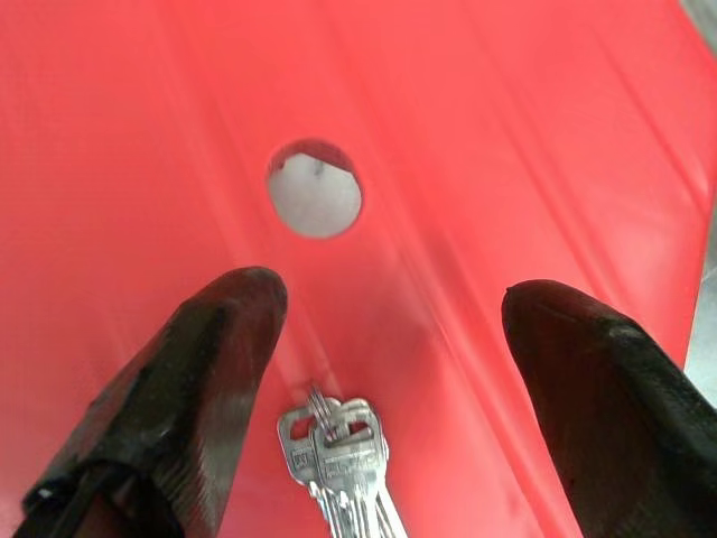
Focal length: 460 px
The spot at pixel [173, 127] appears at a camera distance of 0.142 m.
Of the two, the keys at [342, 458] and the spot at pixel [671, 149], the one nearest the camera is the keys at [342, 458].
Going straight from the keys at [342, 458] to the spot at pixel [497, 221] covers 0.083 m.
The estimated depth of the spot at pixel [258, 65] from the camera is 0.148 m.
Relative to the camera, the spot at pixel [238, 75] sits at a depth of 0.147 m.
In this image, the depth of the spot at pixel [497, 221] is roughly 0.140 m.
